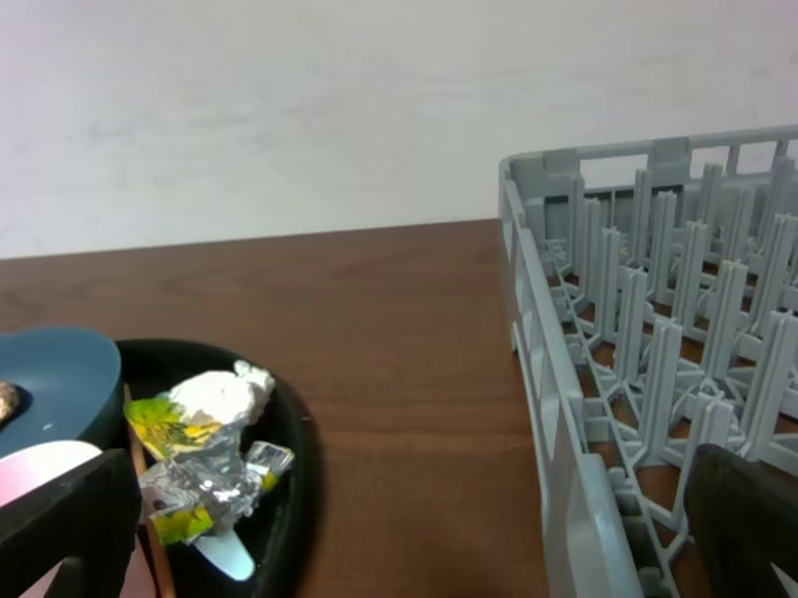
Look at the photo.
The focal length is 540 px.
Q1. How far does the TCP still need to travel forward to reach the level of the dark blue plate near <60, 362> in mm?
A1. 272 millimetres

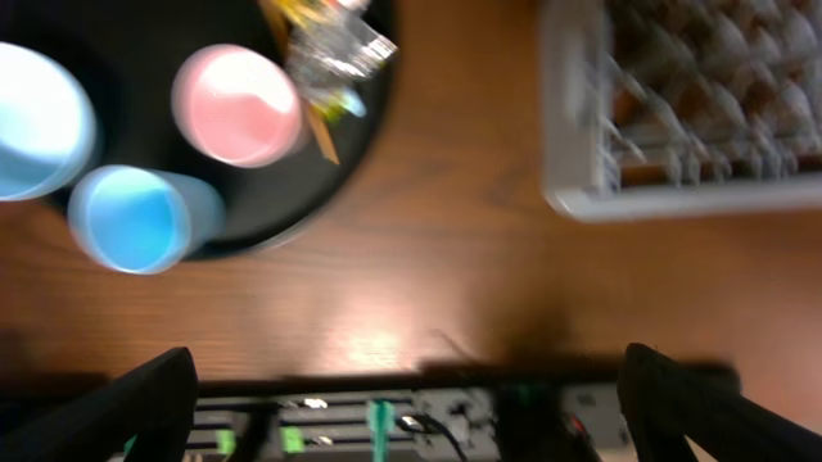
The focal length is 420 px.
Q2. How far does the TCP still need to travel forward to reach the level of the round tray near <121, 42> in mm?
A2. 315 millimetres

